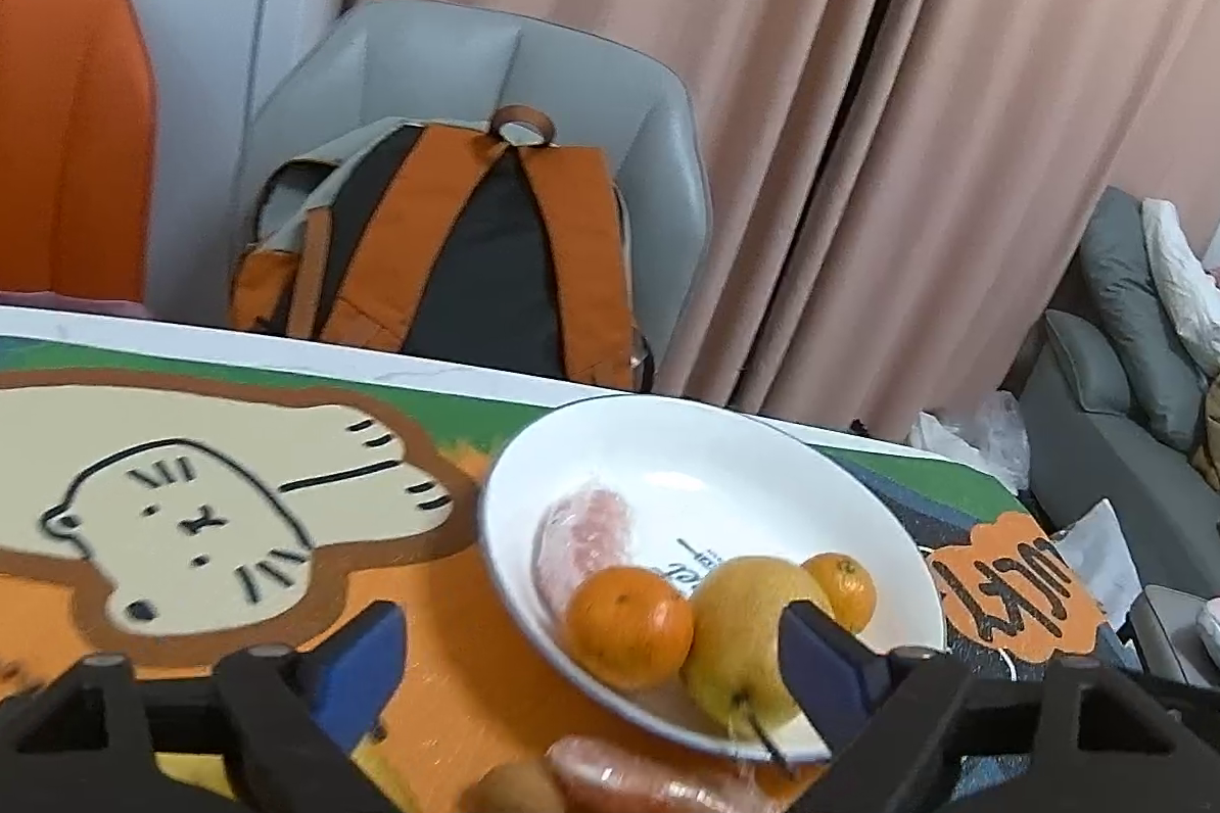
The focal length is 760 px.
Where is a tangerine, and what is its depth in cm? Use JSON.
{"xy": [628, 616], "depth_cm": 23.6}
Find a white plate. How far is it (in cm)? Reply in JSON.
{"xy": [713, 482], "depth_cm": 37.3}
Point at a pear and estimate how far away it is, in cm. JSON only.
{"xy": [731, 671], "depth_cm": 23.0}
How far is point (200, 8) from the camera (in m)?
0.729
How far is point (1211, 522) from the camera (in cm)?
129.8
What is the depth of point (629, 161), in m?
0.709
